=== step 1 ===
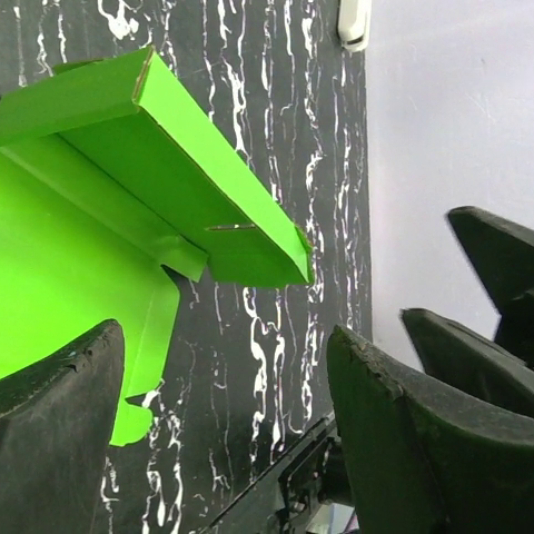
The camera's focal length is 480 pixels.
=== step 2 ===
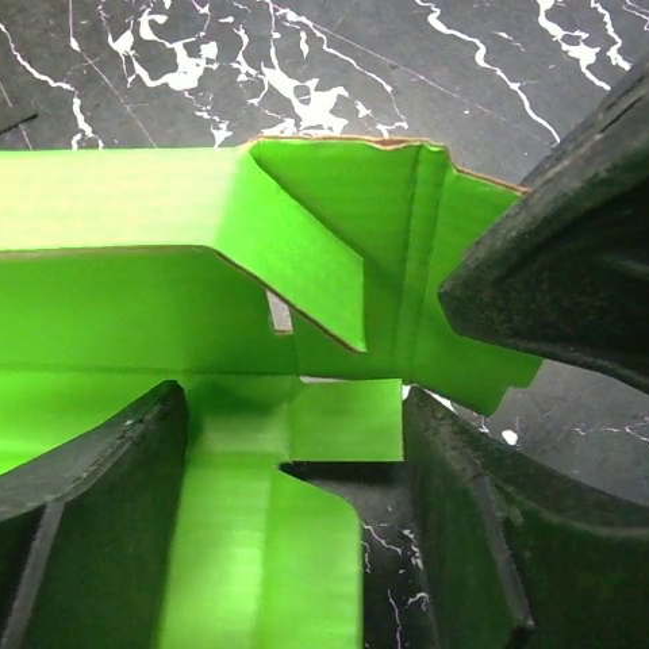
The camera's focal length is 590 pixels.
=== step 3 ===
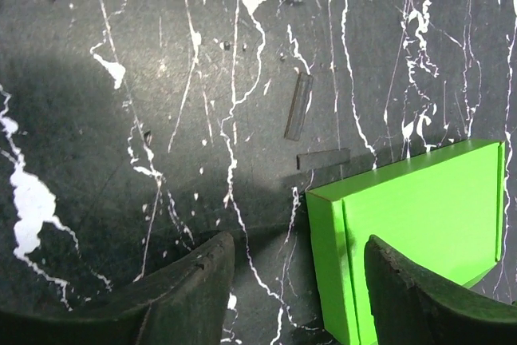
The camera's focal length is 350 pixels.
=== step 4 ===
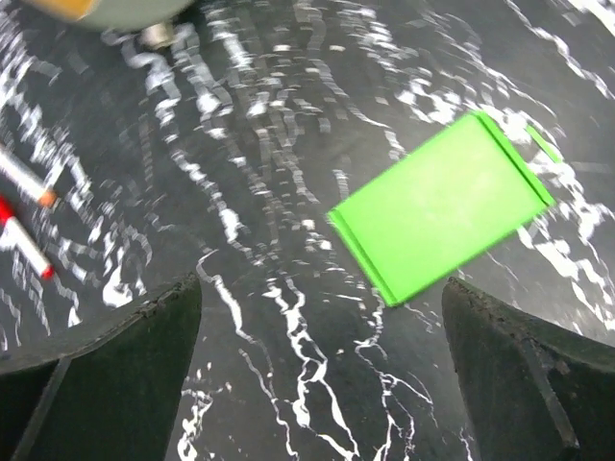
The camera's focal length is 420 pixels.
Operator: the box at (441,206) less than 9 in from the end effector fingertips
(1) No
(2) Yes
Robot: 2
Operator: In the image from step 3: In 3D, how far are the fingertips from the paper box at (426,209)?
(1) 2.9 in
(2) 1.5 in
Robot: 1
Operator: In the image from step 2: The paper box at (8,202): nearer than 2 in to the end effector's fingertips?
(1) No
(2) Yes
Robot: 1
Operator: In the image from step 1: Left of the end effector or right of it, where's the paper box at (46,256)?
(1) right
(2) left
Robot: 2
